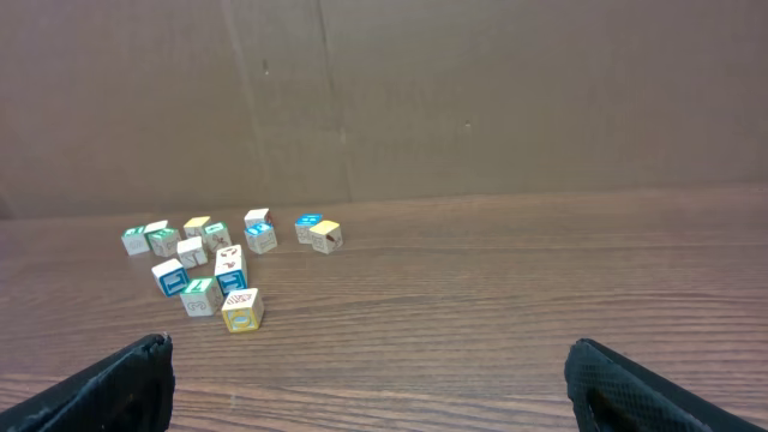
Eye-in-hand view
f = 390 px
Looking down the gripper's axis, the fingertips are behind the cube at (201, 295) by 26.4 centimetres.
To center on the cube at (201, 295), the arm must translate left.
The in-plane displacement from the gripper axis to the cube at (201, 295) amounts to 19.1 centimetres left and 17.7 centimetres down.
